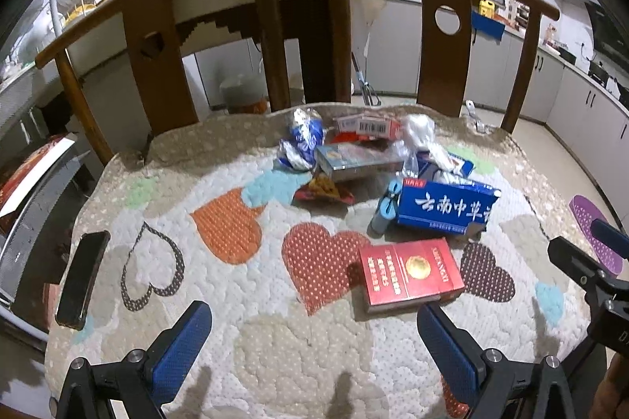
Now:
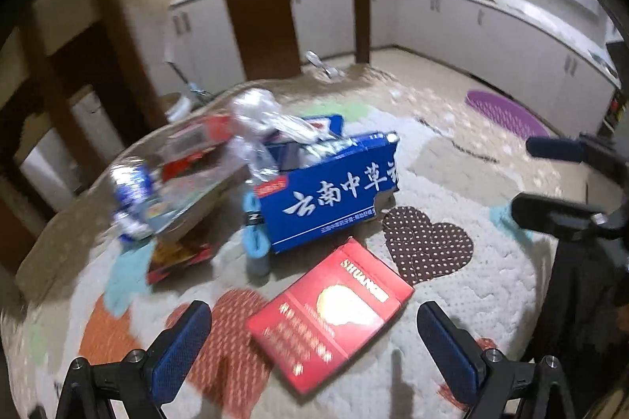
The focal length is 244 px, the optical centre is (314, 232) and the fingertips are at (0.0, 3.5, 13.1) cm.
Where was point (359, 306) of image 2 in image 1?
[430, 276]
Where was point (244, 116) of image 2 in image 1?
[412, 130]
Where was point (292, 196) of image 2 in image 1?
[424, 194]
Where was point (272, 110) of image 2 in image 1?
[430, 136]
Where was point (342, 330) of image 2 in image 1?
[414, 282]
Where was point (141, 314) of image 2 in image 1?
[272, 214]
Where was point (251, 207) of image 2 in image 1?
[392, 189]
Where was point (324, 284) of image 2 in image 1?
[416, 253]
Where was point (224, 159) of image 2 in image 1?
[388, 150]
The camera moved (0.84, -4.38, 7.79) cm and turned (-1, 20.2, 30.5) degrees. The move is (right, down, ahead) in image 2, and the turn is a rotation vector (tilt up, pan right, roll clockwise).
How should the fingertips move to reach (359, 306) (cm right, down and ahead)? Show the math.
Same point in image 1: (430, 276)
Lens distortion: too large to triangulate
Estimated depth ≈ 12.7 cm
Right of the camera ≈ 2.4 cm
Down from the camera ≈ 4.1 cm
Offset = (right, down, depth) − fingertips = (2.4, 4.1, 12.7) − (0.0, 3.5, 13.1) = (2.4, 0.6, -0.4) cm
Would the fingertips close on that exact spot? maybe
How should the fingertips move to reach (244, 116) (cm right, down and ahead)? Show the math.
Same point in image 1: (412, 130)
Lens distortion: too large to triangulate
Estimated depth ≈ 18.7 cm
Right of the camera ≈ -6.0 cm
Down from the camera ≈ -10.0 cm
Offset = (right, down, depth) − fingertips = (-6.0, -10.0, 18.7) − (0.0, 3.5, 13.1) = (-6.0, -13.5, 5.6) cm
Would the fingertips close on that exact spot? no
